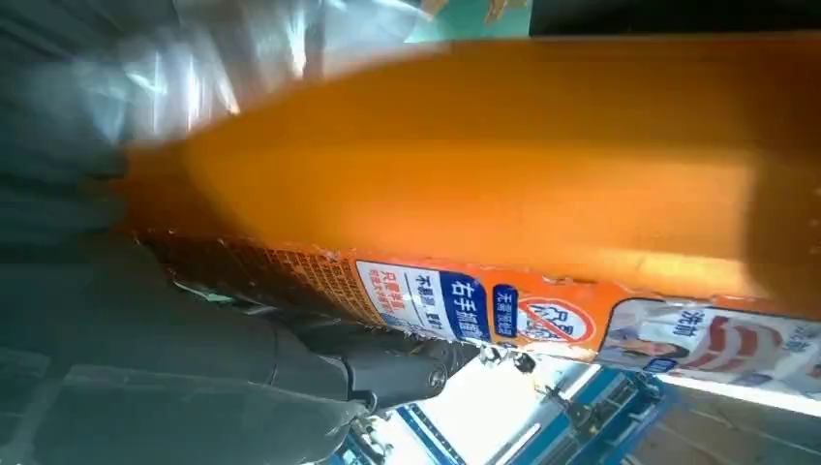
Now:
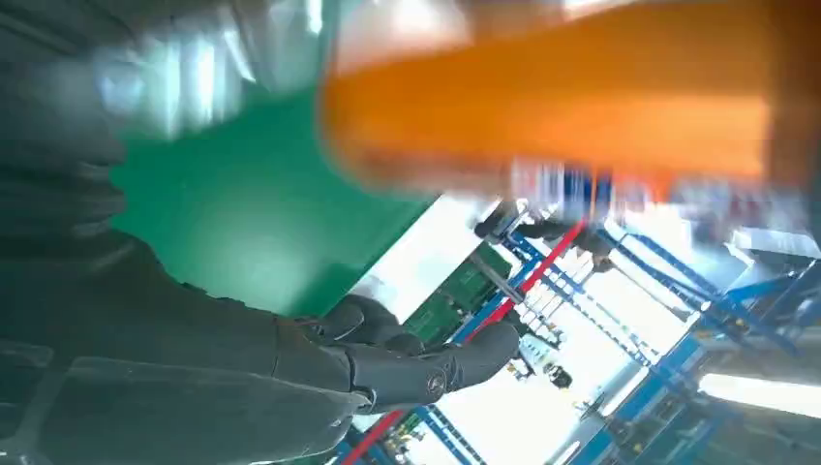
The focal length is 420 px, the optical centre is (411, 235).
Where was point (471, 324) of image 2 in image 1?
hidden
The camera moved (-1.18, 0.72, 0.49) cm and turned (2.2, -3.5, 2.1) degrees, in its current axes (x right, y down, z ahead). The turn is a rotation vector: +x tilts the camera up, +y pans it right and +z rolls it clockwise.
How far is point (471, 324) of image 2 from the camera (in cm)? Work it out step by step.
Same point in image 1: hidden, so can't triangulate
Depth by eye ≈ 235.4 cm
